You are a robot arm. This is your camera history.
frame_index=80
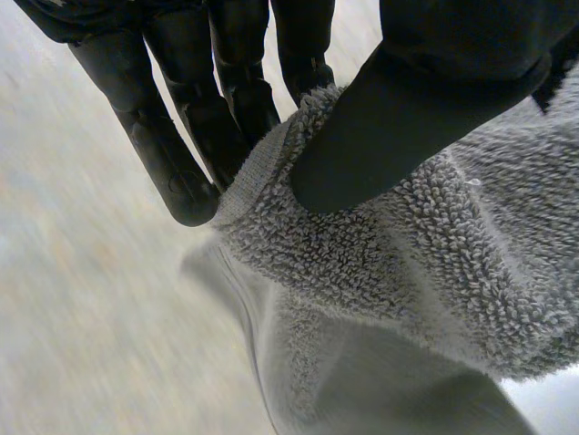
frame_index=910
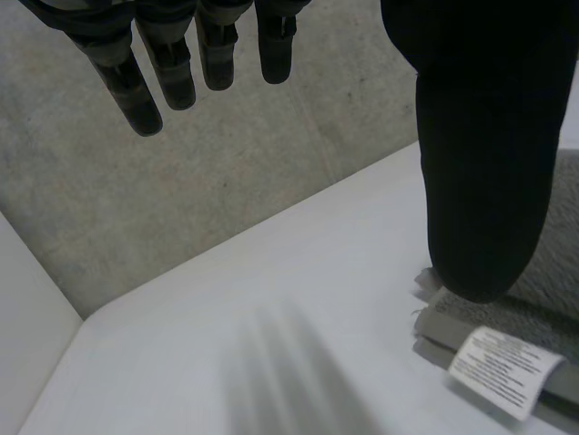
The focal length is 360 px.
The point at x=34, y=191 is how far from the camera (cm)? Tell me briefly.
The point at x=34, y=191 sits about 62.1 cm away.

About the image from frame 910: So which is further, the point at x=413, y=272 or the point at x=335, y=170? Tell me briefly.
That's the point at x=335, y=170.

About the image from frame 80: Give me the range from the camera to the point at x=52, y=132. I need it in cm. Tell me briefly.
Estimated at 60.2 cm.

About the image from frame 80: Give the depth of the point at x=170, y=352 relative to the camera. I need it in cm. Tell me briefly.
Around 58.1 cm.

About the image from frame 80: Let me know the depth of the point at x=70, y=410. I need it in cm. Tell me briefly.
It's roughly 52.9 cm from the lens.

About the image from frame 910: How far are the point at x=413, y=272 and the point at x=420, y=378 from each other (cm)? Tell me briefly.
Straight line: 13.1 cm.

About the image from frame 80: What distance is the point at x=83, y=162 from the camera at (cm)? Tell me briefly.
Depth: 60.5 cm.

